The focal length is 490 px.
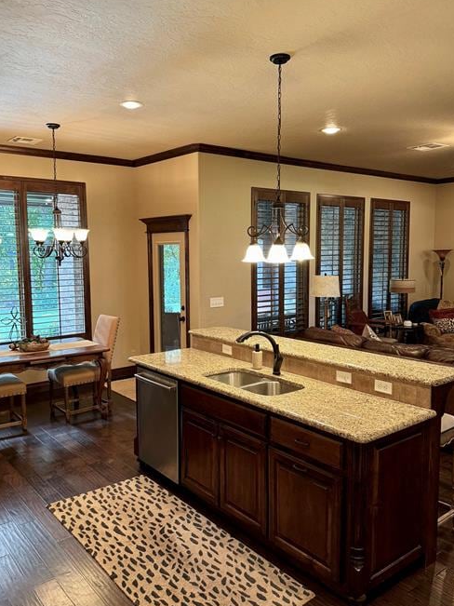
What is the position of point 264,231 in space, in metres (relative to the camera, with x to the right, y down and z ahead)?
(0.49, -0.93, 6.37)

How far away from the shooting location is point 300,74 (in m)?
3.54

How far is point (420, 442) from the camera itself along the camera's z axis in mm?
2717

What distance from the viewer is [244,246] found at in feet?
21.2

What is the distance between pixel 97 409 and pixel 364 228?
506cm

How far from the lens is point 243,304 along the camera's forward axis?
6476 millimetres

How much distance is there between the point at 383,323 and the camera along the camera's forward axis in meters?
7.87

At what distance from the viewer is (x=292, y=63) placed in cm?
332

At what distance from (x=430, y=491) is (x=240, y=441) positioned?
1.13 meters

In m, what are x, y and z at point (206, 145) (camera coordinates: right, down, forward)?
(-0.25, -1.91, 5.91)

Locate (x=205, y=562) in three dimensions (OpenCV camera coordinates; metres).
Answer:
(-0.13, 1.54, 2.92)

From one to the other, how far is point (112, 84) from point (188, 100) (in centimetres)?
69

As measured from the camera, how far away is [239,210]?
6.34 m

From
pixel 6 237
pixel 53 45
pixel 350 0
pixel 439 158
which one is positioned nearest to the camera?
pixel 350 0

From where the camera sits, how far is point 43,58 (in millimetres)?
3176

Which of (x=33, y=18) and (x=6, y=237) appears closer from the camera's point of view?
(x=33, y=18)

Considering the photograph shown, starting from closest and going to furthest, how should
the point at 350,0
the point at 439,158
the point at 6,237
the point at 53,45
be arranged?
the point at 350,0, the point at 53,45, the point at 6,237, the point at 439,158

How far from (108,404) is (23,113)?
3.23 metres

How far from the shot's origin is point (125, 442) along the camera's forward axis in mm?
4832

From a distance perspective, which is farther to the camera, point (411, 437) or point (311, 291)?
point (311, 291)

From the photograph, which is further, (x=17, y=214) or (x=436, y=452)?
(x=17, y=214)

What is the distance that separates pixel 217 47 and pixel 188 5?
0.55 metres

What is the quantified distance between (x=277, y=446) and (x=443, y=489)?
1733 mm
